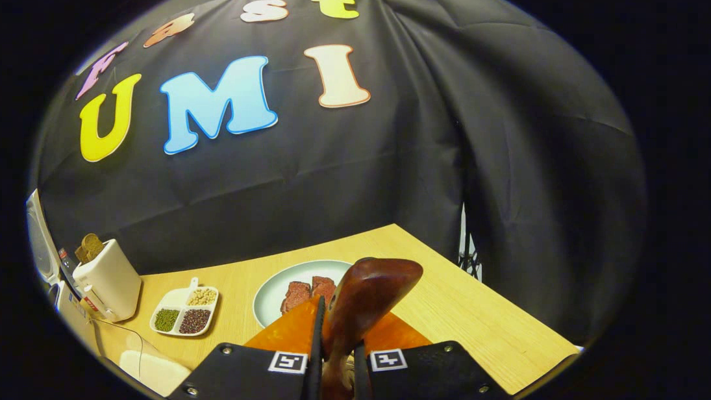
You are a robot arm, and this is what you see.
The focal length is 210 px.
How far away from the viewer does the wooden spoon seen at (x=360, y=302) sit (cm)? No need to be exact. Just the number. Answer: 7
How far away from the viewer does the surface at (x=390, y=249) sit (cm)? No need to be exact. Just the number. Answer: 44
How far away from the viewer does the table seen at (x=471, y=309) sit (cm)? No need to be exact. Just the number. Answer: 24
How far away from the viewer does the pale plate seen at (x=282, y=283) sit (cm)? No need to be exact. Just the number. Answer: 33
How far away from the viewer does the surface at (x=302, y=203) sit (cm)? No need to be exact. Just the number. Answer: 56
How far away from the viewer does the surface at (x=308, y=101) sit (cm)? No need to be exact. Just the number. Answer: 52
